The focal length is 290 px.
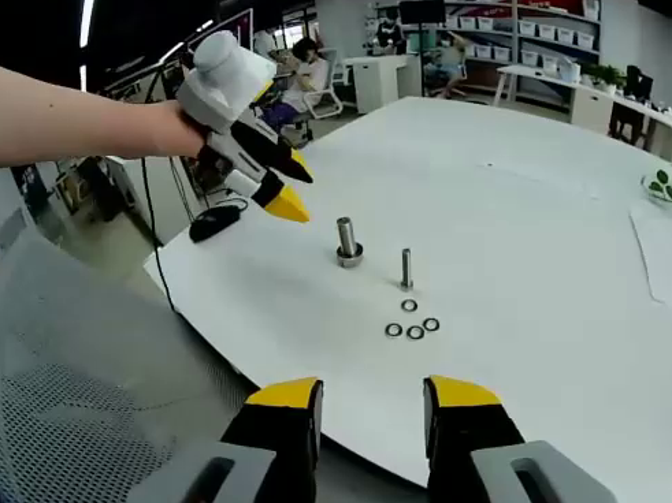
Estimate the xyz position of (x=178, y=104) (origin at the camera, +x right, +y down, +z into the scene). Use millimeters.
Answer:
(-151, -137, 217)

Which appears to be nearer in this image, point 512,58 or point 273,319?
point 273,319

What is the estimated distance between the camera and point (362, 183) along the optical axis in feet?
1.83

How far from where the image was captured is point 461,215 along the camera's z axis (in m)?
0.43

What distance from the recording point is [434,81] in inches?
148.68

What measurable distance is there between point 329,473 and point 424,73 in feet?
15.61

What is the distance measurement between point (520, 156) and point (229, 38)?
2.165 feet

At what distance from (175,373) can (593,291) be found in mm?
555

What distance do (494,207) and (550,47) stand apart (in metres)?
5.47

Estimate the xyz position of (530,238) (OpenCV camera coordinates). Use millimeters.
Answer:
(287, -20, 360)

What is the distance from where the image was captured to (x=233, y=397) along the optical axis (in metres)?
0.28

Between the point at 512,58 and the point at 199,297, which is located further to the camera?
the point at 512,58

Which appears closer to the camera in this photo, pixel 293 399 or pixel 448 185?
pixel 293 399

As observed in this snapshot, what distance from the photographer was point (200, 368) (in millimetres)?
312

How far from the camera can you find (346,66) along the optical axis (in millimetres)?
3576

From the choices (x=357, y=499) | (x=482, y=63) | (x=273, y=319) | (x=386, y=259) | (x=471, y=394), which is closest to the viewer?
(x=471, y=394)

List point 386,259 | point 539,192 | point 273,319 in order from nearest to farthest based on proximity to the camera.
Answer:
point 273,319
point 386,259
point 539,192

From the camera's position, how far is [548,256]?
12.92 inches

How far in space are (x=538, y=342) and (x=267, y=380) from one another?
0.29m

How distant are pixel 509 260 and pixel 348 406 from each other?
0.28 m

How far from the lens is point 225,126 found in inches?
8.68

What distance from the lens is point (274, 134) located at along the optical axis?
0.31 meters

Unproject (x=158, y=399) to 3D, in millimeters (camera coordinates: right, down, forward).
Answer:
(-231, 185, 281)
